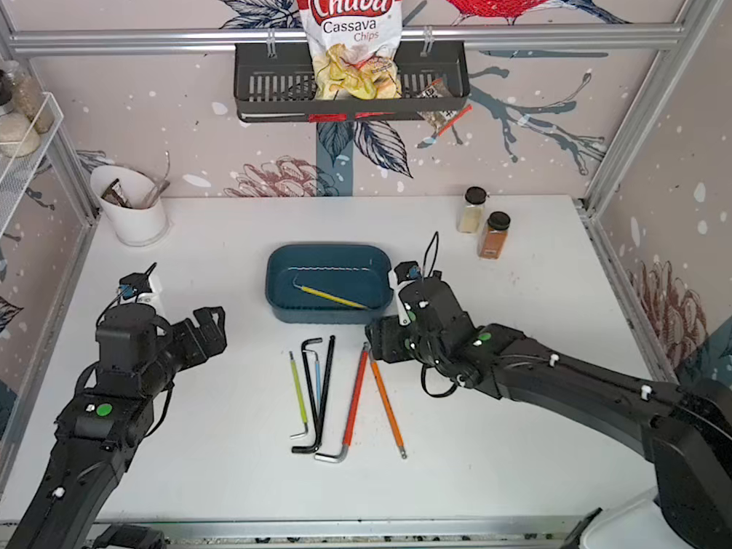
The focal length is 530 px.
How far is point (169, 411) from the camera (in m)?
0.69
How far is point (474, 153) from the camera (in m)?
1.20
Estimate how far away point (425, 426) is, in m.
0.90
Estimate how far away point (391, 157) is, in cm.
121.1
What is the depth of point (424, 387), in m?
0.76
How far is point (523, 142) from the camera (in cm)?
118.0
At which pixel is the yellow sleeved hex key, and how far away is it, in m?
(293, 276), 1.092 m
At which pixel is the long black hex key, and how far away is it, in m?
(332, 340), 1.005 m
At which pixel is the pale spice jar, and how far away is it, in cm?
(471, 220), 115.9 cm
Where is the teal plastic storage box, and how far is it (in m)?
(348, 283), 1.091 m
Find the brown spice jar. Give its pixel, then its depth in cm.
(492, 246), 110.1 cm
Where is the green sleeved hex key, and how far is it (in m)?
(297, 387), 0.946 m
